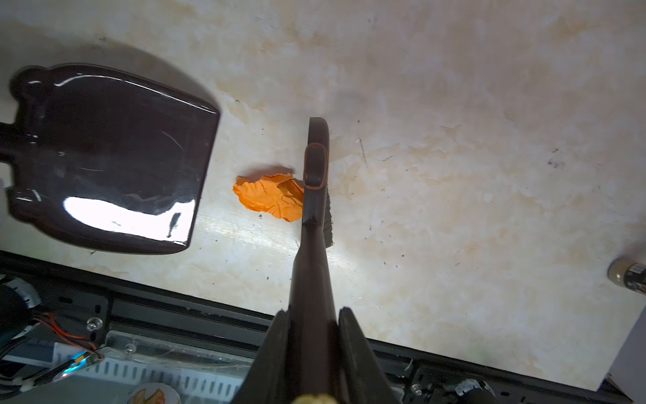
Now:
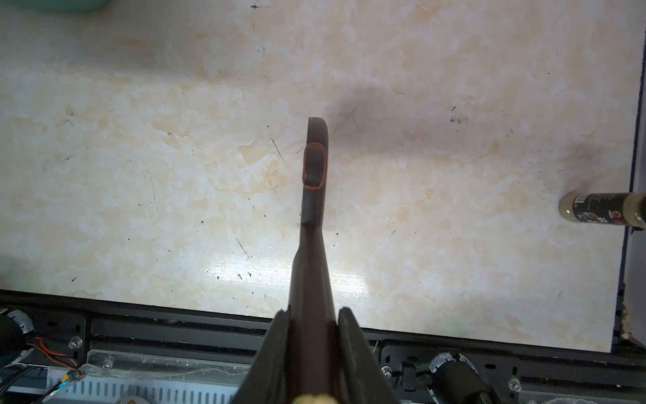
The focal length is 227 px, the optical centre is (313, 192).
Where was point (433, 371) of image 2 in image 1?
[460, 394]
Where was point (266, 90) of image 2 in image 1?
[367, 76]
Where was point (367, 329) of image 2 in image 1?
[406, 348]
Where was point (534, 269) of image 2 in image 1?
[566, 318]
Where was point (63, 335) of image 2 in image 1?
[79, 314]
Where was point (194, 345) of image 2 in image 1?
[229, 340]
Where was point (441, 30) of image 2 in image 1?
[576, 56]
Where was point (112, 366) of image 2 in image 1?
[135, 350]
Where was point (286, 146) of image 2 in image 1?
[373, 150]
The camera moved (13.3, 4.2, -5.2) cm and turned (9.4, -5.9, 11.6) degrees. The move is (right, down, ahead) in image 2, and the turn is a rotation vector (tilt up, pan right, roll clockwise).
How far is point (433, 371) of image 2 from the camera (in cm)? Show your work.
In image 1: (460, 394)
Lens distortion: small, but non-square pixels can throw off triangulation
Depth ≈ 29.6 cm
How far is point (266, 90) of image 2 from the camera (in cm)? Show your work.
In image 1: (367, 76)
Lens distortion: small, but non-square pixels can throw off triangulation
Depth ≈ 32.2 cm
